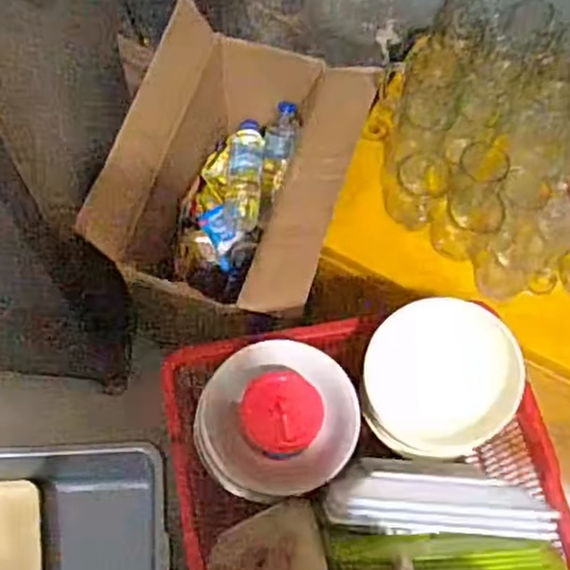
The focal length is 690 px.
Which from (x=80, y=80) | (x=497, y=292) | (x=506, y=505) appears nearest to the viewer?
(x=506, y=505)

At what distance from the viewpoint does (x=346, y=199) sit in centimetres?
102.0

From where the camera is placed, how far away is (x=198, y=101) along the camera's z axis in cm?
122.0

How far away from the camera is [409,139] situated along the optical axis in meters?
1.007

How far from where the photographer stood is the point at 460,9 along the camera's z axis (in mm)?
1103

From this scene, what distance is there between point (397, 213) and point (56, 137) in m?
0.591

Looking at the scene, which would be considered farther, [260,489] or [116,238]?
[116,238]

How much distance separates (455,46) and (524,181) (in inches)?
8.81

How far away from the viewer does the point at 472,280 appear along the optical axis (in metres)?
0.989

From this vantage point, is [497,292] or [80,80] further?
[80,80]

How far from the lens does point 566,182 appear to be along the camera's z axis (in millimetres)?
987

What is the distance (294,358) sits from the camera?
69.6 centimetres

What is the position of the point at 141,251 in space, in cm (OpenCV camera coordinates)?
(-26.2, -5.8, 122.7)

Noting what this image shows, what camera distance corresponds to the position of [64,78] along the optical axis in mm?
1139

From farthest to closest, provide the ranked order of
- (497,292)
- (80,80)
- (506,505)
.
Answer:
(80,80), (497,292), (506,505)

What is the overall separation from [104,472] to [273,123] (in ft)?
2.367

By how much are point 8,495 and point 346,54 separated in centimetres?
93.3

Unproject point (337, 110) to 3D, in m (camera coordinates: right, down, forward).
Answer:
(0.071, -0.251, 1.040)

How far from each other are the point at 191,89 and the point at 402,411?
0.738 meters

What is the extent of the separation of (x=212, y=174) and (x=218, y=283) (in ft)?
0.662

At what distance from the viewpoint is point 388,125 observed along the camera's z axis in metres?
1.014

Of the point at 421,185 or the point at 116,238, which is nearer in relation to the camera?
the point at 421,185

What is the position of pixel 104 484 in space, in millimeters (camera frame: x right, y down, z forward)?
(-231, 254, 837)
